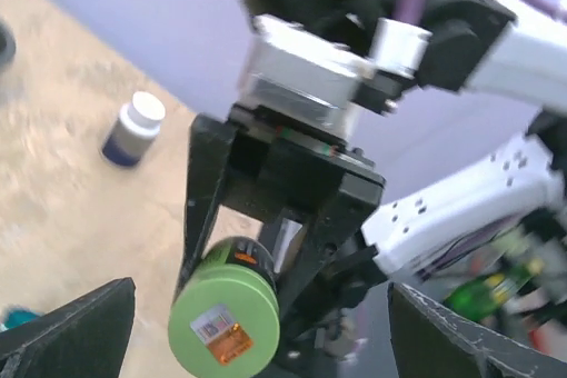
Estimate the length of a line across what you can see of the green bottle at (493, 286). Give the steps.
Real size ≈ 5.7 cm
Opposite edges: (487, 275), (504, 303)
Apparent size = √((504 − 487)² + (303 − 275)²) = 33 px
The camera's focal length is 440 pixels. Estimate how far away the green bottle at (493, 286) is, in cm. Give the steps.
Distance from the camera = focal length × real size ÷ apparent size = 440 × 5.7 ÷ 33 = 76.0 cm
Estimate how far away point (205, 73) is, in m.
0.708
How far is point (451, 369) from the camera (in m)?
0.093
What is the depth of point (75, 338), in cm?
10.5
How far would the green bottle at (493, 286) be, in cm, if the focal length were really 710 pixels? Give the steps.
Distance from the camera = focal length × real size ÷ apparent size = 710 × 5.7 ÷ 33 = 122.6 cm
